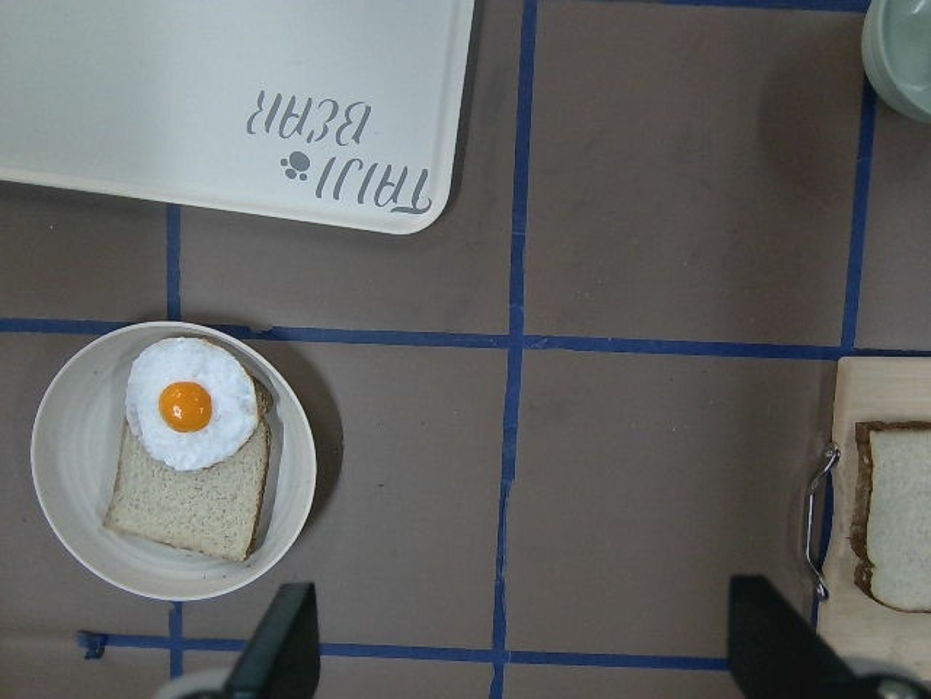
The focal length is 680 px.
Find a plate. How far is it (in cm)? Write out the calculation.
Location: (79, 418)
Endpoints: (70, 358), (274, 562)
Size in pixels = √((274 - 70)² + (562 - 358)²) = 288 px
Physical size ≈ 19.9 cm
Depth = focal length × physical size / size in pixels = 680 × 19.9 / 288 = 47.0 cm
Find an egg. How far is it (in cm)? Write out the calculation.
Location: (192, 411)
Endpoints: (140, 354), (237, 451)
Size in pixels = √((237 - 140)² + (451 - 354)²) = 137 px
Physical size ≈ 9.4 cm
Depth = focal length × physical size / size in pixels = 680 × 9.4 / 137 = 46.7 cm
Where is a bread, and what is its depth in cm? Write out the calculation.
Location: (890, 524)
Endpoints: (890, 423), (890, 607)
Size in pixels = 607 - 423 = 184 px
Physical size ≈ 13.2 cm
Depth = focal length × physical size / size in pixels = 680 × 13.2 / 184 = 48.8 cm
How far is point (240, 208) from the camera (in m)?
0.468
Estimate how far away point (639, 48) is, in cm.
46.1
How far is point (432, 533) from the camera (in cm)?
50.1
